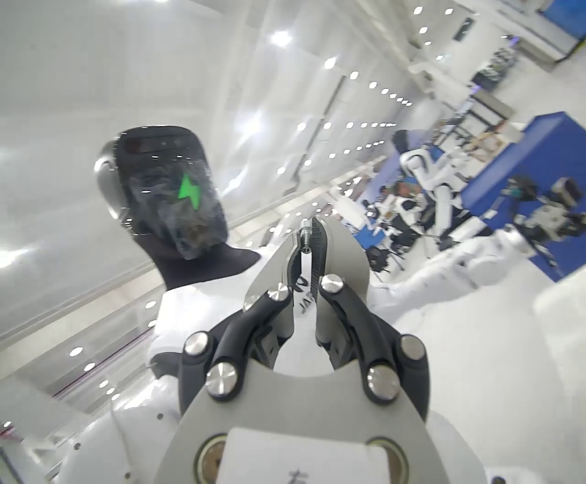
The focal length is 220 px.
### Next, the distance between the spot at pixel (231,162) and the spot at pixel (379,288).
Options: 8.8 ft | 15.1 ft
15.1 ft

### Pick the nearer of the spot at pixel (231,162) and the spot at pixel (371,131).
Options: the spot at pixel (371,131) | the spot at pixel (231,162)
the spot at pixel (231,162)

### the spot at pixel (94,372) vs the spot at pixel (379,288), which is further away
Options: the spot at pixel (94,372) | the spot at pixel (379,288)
the spot at pixel (94,372)

